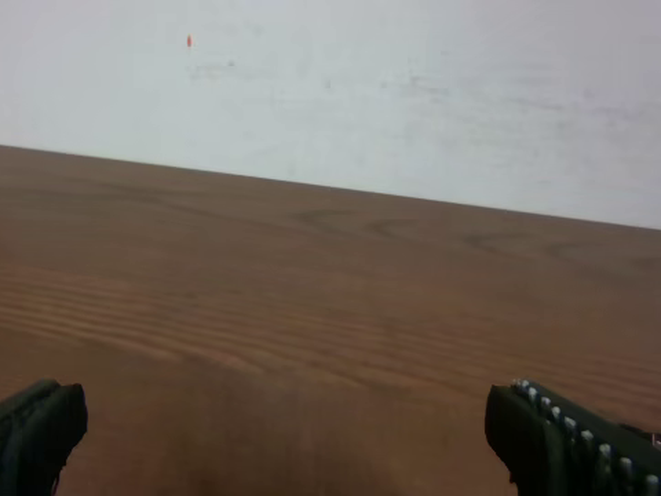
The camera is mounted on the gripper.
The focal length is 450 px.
(1) How far does the white wall at <398, 95> lie from the point of view of this shot (centimetres)?
Solution: ~56.9 cm.
(2) How far does the point at <573, 244> sit from the white wall at <398, 95> (centimetres)?
Solution: ~27.8 cm.
(3) How far away from the viewer does the point at <114, 341> sit (centimetres)?
Solution: ~32.2 cm.
(4) closer to camera: the point at <262, 182> or the point at <563, 407>?
Solution: The point at <563, 407>.
(5) The point at <573, 244> farther than the point at <449, 426> by (centimetres)?
Solution: ~25.9 cm.
(6) How far away from the viewer does the point at <252, 43> sit (centimetres)?
Solution: ~53.6 cm.
(7) Could you tell me how far apart the point at <114, 341> and the point at <563, 407> really are (centimetres)?
Solution: ~31.8 cm.
(8) Determine whether the point at <647, 420> is located at a distance greater than 21 cm from the camera. Return a boolean.
Solution: True
